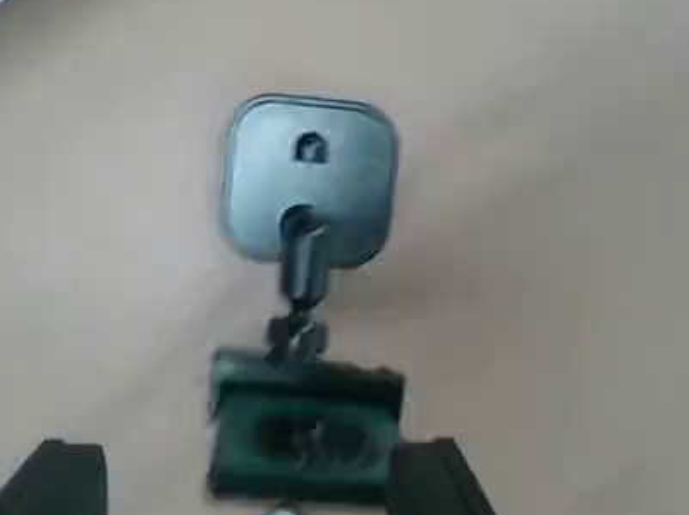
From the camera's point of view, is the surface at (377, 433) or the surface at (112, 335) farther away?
the surface at (112, 335)

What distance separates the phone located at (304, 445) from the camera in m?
Around 0.271 meters.

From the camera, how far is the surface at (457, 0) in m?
Its depth is about 0.495 meters.

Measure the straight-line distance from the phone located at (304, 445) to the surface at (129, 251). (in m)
Looks like 0.275 meters.

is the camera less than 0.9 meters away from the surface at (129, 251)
yes

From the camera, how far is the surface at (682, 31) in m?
It's about 0.510 meters away.

